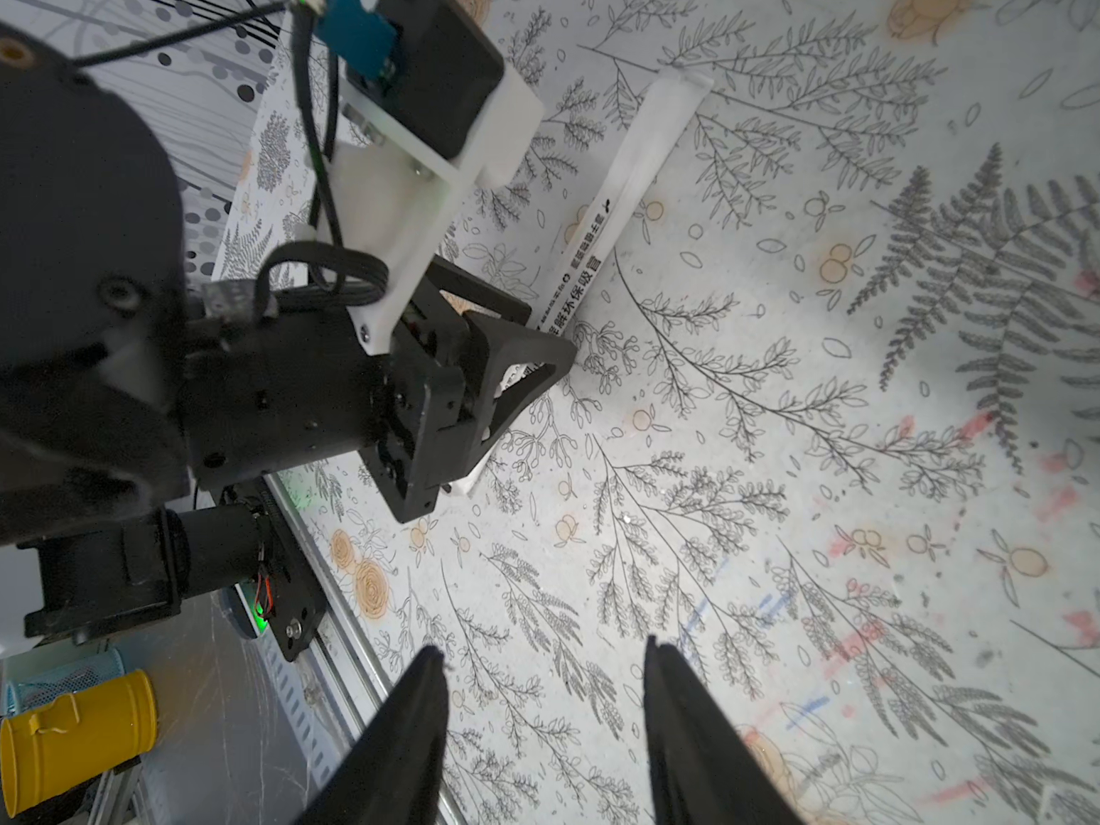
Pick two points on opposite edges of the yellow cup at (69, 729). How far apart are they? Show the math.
True span ≈ 9.0 cm
Edges: (55, 700), (92, 776)
Span in the image = sqrt((92 - 55)^2 + (776 - 700)^2) = 85 px
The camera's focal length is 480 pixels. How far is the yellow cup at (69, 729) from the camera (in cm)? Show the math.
Distance from the camera = focal length * true span / span in the image = 480 * 9.0 / 85 = 50.8 cm
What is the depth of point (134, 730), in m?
0.563
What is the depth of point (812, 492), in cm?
18.3
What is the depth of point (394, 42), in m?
0.120
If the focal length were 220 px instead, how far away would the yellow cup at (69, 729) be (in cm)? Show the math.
Distance from the camera = focal length * true span / span in the image = 220 * 9.0 / 85 = 23.3 cm
